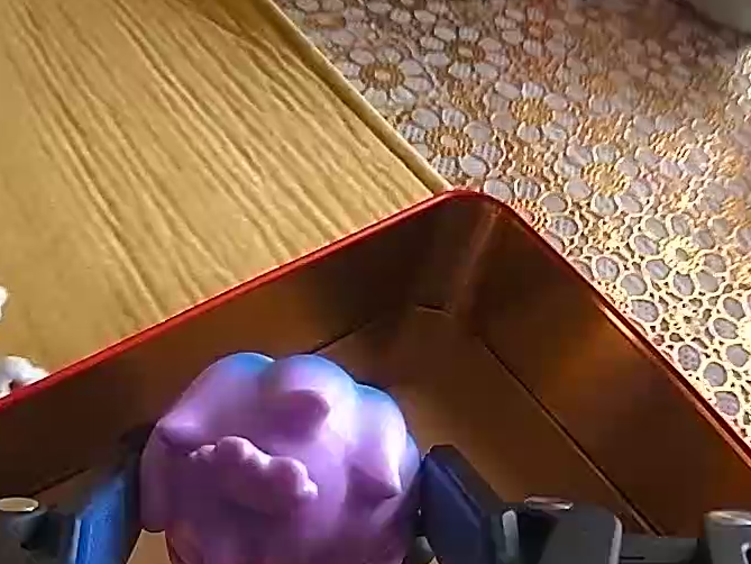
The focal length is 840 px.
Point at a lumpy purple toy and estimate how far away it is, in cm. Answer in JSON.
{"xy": [281, 469], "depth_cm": 12.5}
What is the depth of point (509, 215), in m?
0.220
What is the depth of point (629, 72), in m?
0.388
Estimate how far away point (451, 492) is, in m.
0.120
